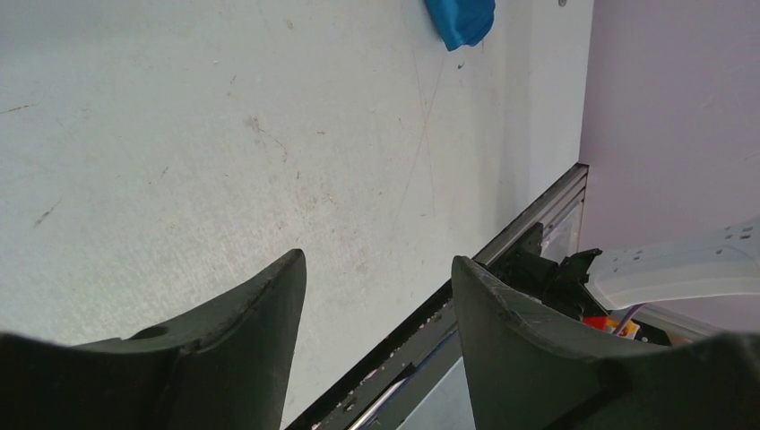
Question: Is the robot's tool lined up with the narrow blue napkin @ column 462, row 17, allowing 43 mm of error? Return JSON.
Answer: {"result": false}

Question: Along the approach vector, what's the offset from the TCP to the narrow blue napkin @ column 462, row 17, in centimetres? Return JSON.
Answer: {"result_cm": 27.0}

